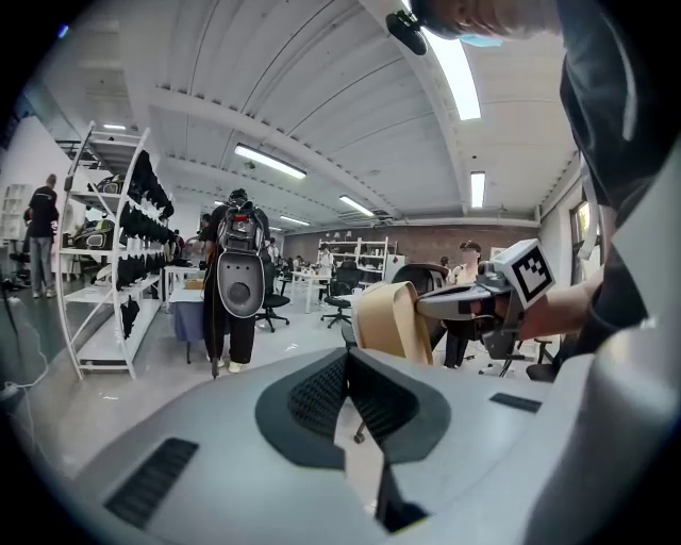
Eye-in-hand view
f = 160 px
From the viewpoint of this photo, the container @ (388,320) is 16.4 centimeters away.
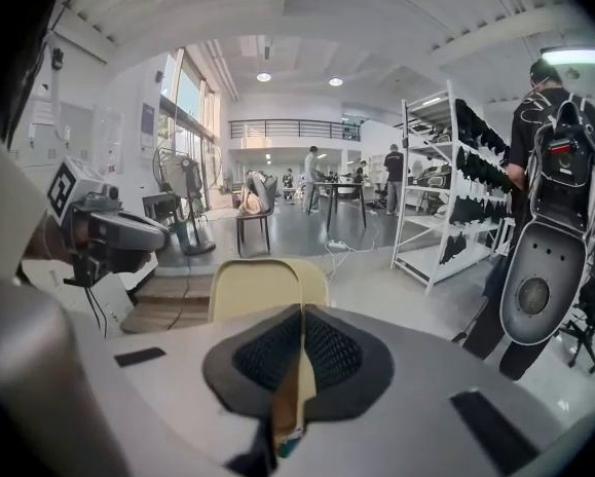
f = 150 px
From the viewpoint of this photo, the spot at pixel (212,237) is 219.4 centimeters away.
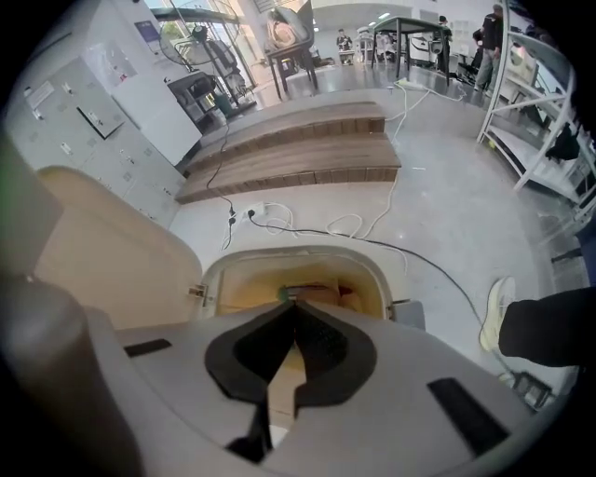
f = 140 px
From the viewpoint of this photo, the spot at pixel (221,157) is 103.8 centimeters away.
